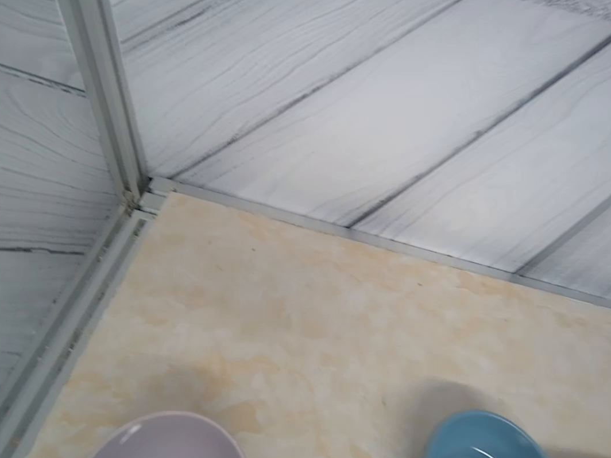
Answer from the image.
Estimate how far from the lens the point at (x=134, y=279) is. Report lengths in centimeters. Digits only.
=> 38.0
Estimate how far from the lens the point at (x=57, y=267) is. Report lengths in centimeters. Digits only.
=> 39.2
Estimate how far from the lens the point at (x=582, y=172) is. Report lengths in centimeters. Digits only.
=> 39.2
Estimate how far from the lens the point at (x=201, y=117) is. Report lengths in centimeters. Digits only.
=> 42.5
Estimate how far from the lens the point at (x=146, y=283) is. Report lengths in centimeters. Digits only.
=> 37.9
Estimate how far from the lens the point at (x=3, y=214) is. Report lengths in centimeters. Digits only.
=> 32.8
